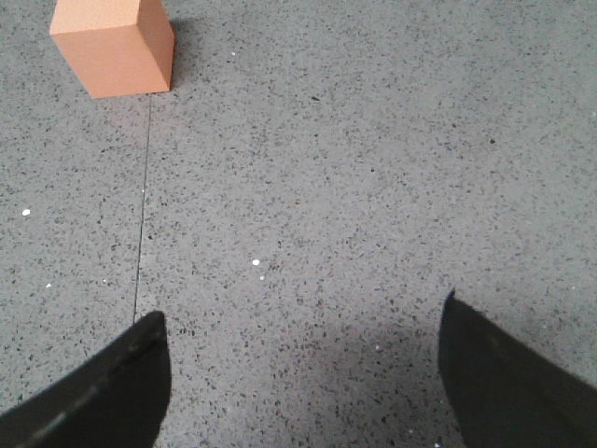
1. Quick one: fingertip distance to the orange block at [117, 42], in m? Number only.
0.273
